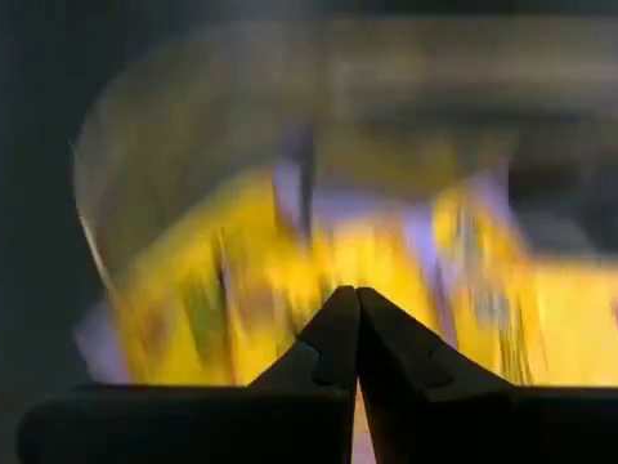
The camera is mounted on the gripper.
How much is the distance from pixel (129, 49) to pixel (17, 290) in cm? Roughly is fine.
12 cm
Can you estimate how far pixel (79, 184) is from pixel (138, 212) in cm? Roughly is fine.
3 cm
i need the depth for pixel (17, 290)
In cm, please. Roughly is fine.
19 cm
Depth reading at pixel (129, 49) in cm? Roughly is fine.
20 cm
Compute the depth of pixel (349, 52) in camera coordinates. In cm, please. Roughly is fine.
19 cm
